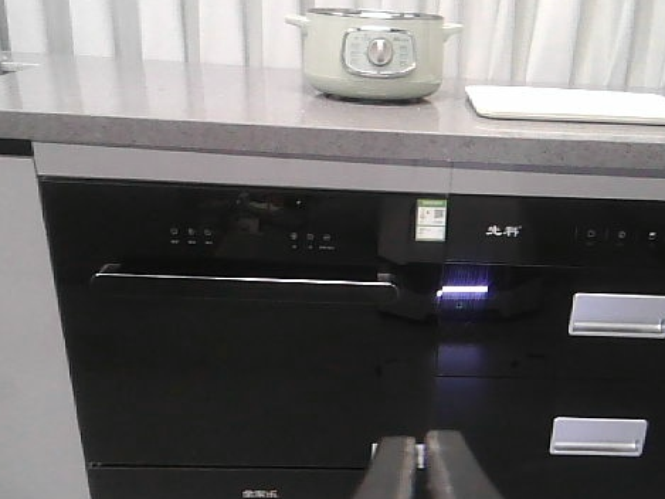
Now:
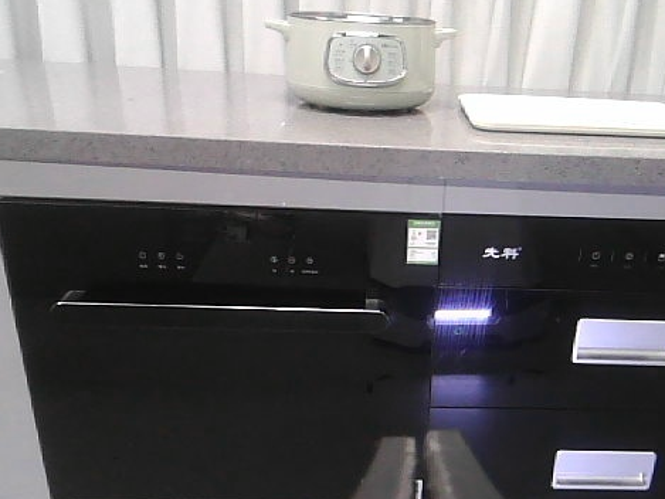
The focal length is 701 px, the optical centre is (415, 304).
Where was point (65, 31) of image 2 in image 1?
[95, 27]
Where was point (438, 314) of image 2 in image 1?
[444, 288]
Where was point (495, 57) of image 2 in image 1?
[500, 52]
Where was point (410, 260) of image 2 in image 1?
[419, 237]
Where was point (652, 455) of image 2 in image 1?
[644, 423]
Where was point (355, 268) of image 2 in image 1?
[367, 245]
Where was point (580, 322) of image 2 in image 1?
[576, 296]
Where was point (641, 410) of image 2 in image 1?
[633, 380]
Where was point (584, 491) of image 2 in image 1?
[581, 456]
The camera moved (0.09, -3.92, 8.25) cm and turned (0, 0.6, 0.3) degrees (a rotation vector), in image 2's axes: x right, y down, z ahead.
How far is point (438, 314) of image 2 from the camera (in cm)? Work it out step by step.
Match in image 1: (444, 288)
Lens distortion: small
Corrected for the turn = (444, 288) rotated by (0, -0.6, -0.3) degrees = (437, 288)
Disparity in y = 288 - 314 = -26 px
Pixels from centre = 288 - 304 = -16 px
Depth = (focal length × move down - pixels from centre × move ahead) / disparity = (701 × (-3.92) - (-16) × 8.25) / (-26) = (-2747.92 - (-132)) / (-26) = -2615.92 / (-26) = 100.6 cm
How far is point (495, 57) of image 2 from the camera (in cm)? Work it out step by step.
Match in image 1: (500, 52)
Lens distortion: small
Corrected for the turn = (500, 52) rotated by (0, -0.6, -0.3) degrees = (491, 52)
Disparity in y = 52 - 57 = -5 px, too small to triangulate
Depth ≈ 146.4 cm
